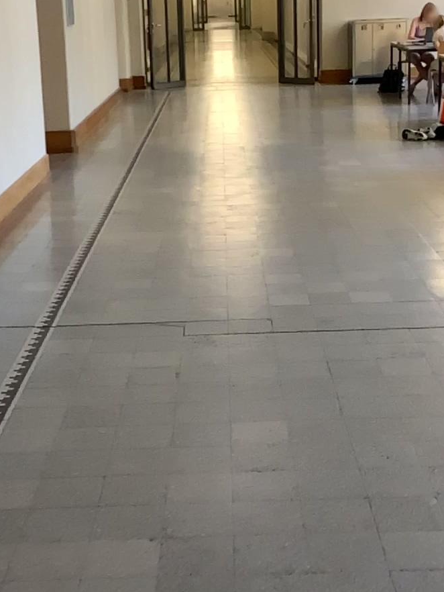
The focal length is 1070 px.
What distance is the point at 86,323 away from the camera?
4.93 m

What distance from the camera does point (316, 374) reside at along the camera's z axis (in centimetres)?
420

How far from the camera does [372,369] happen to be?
13.9ft

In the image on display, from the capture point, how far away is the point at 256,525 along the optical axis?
10.0ft

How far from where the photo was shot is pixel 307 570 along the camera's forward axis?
2.83 meters

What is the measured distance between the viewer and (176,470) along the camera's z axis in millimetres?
3429
